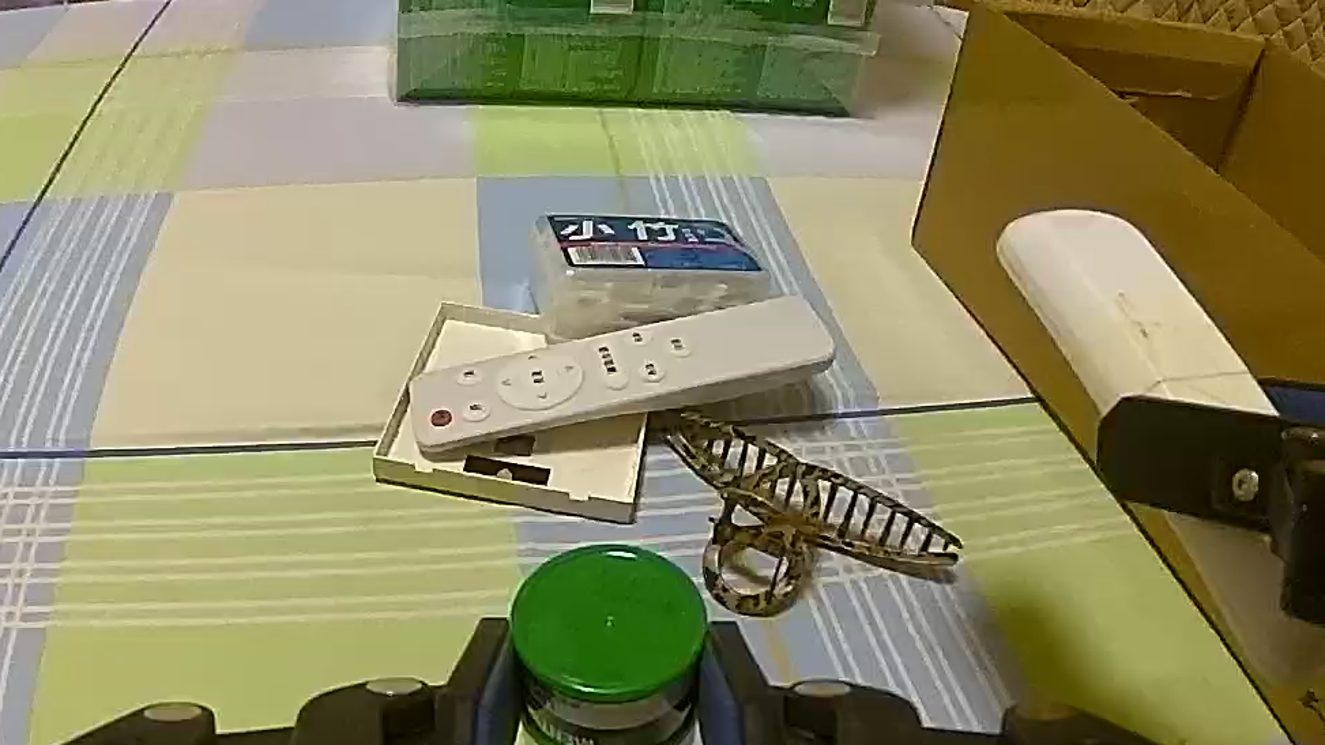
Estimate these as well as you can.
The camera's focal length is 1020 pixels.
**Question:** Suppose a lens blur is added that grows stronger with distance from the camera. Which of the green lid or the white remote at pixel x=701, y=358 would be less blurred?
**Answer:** the green lid

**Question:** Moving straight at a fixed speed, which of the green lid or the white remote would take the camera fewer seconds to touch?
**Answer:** the green lid

